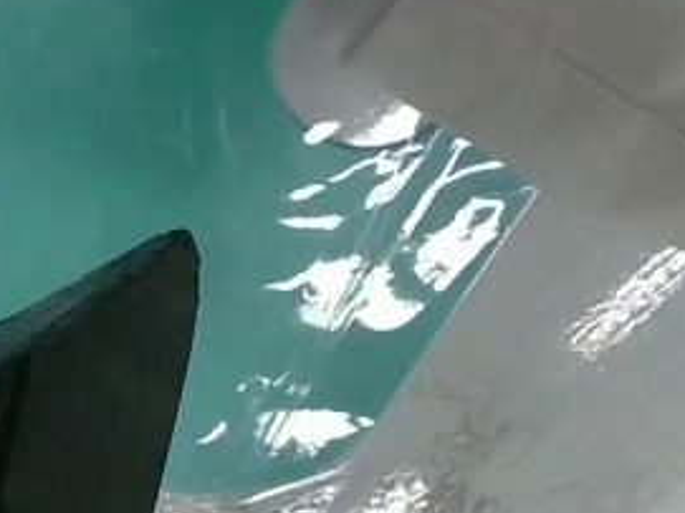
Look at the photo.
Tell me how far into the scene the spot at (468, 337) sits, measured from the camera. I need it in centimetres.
about 18.8 centimeters
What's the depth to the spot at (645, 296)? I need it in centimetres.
about 18.3 centimeters
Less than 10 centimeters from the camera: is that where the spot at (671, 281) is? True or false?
false
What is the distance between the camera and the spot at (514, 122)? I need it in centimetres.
about 16.1 centimeters
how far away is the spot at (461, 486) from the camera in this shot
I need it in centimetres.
about 21.1 centimeters
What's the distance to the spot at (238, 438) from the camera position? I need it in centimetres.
about 20.2 centimeters
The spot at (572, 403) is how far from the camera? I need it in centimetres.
about 19.8 centimeters
